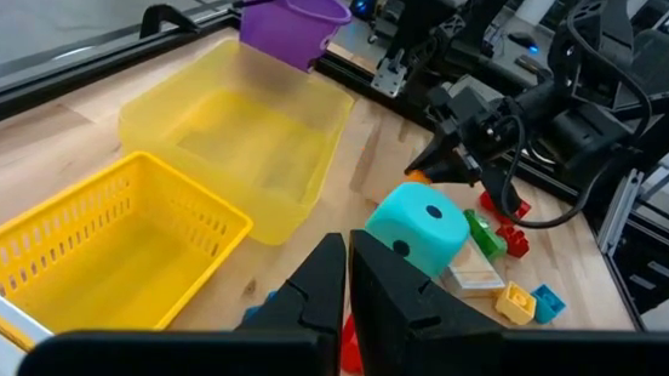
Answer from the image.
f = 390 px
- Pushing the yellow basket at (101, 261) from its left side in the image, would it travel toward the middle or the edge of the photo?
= the middle
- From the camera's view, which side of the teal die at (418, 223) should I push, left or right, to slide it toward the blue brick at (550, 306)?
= left
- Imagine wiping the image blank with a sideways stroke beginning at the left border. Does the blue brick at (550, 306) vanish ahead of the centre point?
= no
